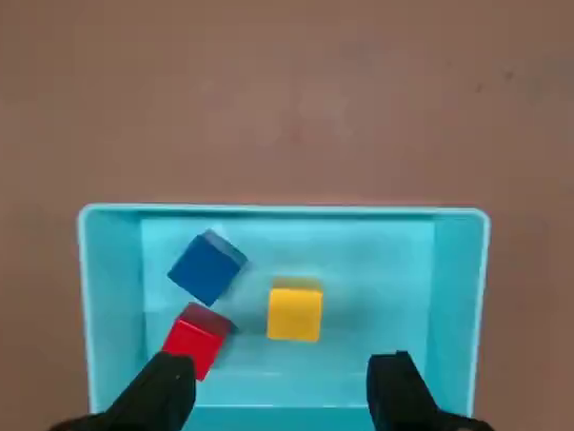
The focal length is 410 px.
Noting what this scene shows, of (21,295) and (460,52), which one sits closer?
(460,52)

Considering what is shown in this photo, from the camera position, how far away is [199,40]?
39.6cm

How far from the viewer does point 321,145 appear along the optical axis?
0.404 meters

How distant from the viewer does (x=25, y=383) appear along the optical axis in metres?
0.439

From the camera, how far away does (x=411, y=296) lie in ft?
1.373

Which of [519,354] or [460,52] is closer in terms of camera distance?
[460,52]

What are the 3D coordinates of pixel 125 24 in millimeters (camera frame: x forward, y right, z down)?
(395, -150, -178)

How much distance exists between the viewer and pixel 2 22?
397 millimetres

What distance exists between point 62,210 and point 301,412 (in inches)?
12.70

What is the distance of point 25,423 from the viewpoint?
1.457ft

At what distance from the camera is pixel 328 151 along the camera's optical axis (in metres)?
0.405

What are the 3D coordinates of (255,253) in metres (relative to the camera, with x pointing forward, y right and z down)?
(0.417, -0.032, 0.039)

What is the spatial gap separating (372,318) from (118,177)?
11.60 inches

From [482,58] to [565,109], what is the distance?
100 millimetres

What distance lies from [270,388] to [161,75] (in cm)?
33.8

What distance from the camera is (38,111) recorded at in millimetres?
406

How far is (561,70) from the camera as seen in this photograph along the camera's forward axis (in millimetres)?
392

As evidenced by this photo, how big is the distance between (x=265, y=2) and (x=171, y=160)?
0.573 feet

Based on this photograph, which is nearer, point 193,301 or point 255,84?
point 255,84

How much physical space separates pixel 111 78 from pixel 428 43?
12.04 inches

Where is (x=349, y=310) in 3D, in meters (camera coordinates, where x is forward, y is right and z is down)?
(0.422, 0.066, 0.100)
